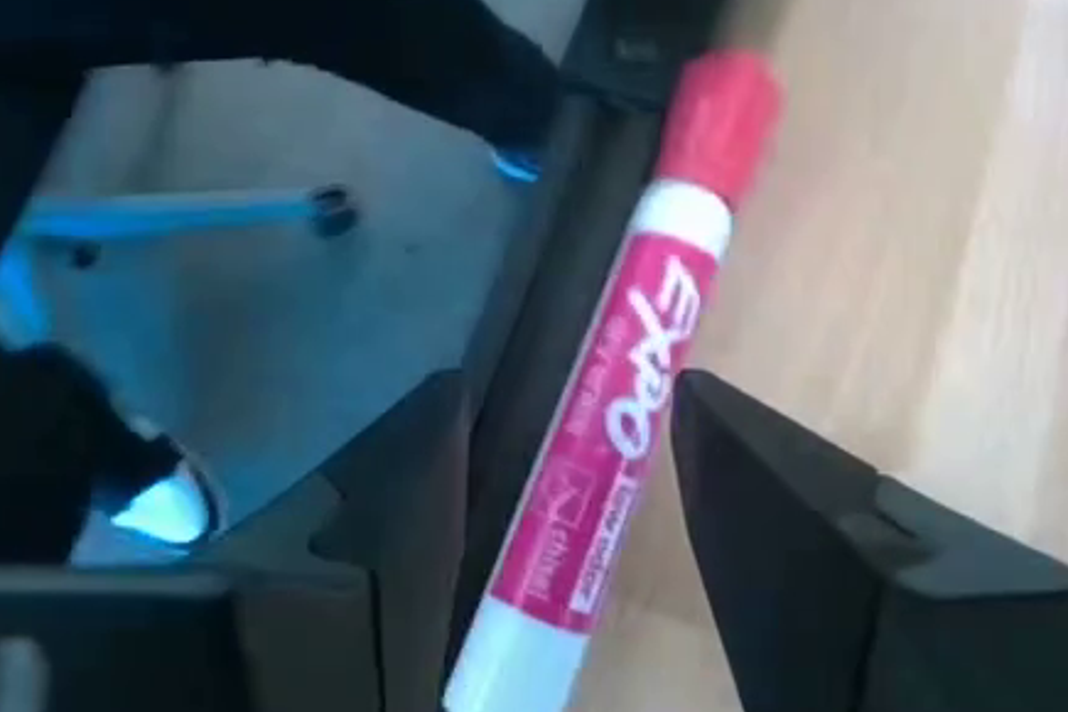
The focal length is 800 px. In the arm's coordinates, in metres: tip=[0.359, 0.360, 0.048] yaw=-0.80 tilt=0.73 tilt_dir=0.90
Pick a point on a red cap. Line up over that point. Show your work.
Red cap: at (720, 126)
Spot straight below the gripper: (578, 439)
Gap right in the picture: about 0.027 m
Gap up in the picture: about 0.052 m
Picture right, in the arm's axes = (cos(yaw), sin(yaw)) = (cos(-0.80), sin(-0.80)) = (0.697, -0.717)
Picture up, in the arm's axes = (-sin(yaw), cos(yaw)) = (0.717, 0.697)
Move = gap right * picture right + gap up * picture up = 0.027 * (0.697, -0.717) + 0.052 * (0.717, 0.697) = (0.056, 0.017) m
Target = tip + move = (0.359, 0.360) + (0.056, 0.017) = (0.415, 0.377) m
Distance to move = sqrt(0.056^2 + 0.017^2) = 0.059 m
Already lined up (within 0.02 m)? 0.059 >= 0.02, so no
